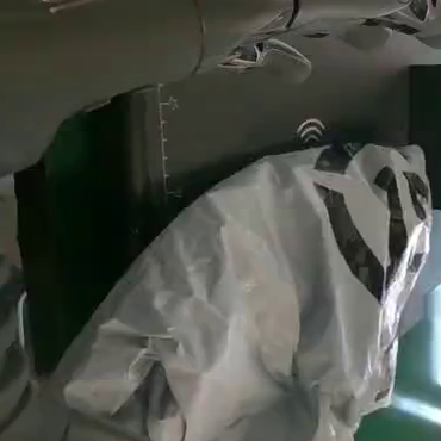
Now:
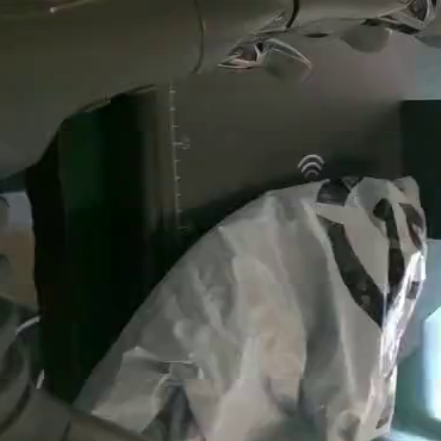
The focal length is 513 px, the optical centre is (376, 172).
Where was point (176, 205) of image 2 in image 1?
[164, 169]
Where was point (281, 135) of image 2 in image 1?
[279, 98]
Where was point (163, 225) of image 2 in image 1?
[150, 190]
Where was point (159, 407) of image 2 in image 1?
[136, 383]
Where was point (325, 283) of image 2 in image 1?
[322, 254]
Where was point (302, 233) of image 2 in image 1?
[298, 201]
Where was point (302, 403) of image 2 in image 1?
[295, 377]
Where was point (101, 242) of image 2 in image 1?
[86, 207]
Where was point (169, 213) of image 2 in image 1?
[157, 177]
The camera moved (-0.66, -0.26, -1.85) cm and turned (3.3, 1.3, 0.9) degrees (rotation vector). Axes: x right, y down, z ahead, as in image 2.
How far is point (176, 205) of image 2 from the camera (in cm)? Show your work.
Match in image 1: (164, 169)
Lens distortion: small
Without the rotation = (164, 169) rotated by (-3.3, -1.3, -0.9) degrees = (150, 202)
Shift in x = 150 - 176 = -26 px
Pixels from centre = 150 - 376 = -226 px
Depth = (focal length · move right - pixels from centre · move ahead) / shift = (513 · (-0.66) - (-226) · (-1.85)) / (-26) = (-338.58 - 418.1) / (-26) = -756.68 / (-26) = 29.1 cm
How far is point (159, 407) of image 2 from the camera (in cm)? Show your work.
Match in image 1: (136, 383)
Lens distortion: small
Without the rotation = (136, 383) rotated by (-3.3, -1.3, -0.9) degrees = (119, 425)
Shift in x = 119 - 159 = -40 px
Pixels from centre = 119 - 376 = -257 px
Depth = (focal length · move right - pixels from centre · move ahead) / shift = (513 · (-0.66) - (-257) · (-1.85)) / (-40) = (-338.58 - 475.45) / (-40) = -814.03 / (-40) = 20.4 cm
